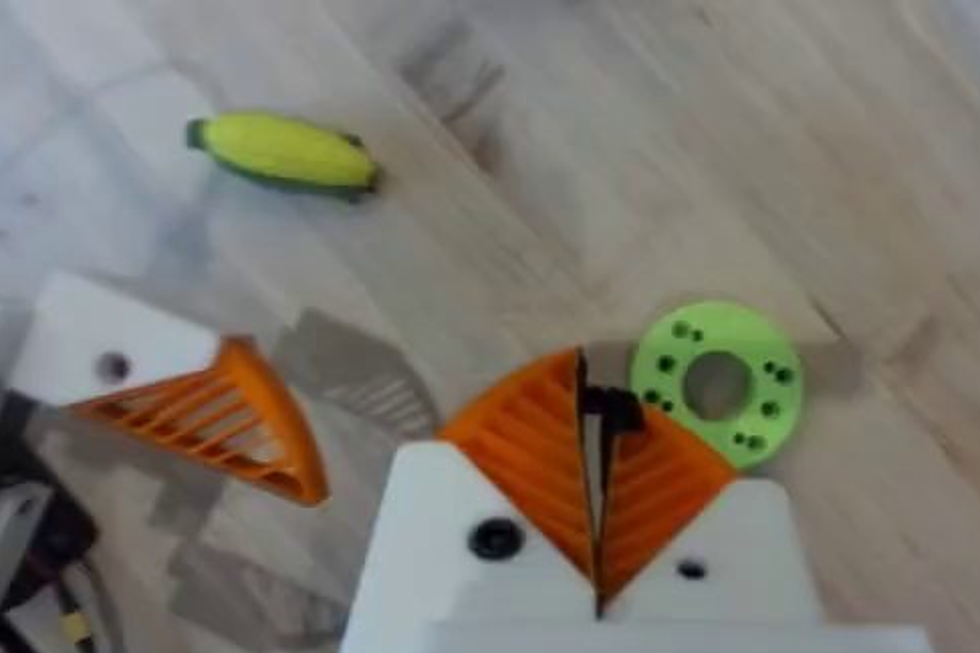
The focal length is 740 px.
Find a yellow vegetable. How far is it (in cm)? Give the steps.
Pixel: (283, 148)
Edge pixels: (187, 133), (380, 172)
Apparent span = √((380 - 187)² + (172 - 133)²) = 197 px
Physical span ≈ 9.6 cm
Distance from the camera = focal length × physical span / apparent span = 740 × 9.6 / 197 = 36.1 cm
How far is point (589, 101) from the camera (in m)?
0.395
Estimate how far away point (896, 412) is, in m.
0.392
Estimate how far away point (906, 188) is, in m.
0.394
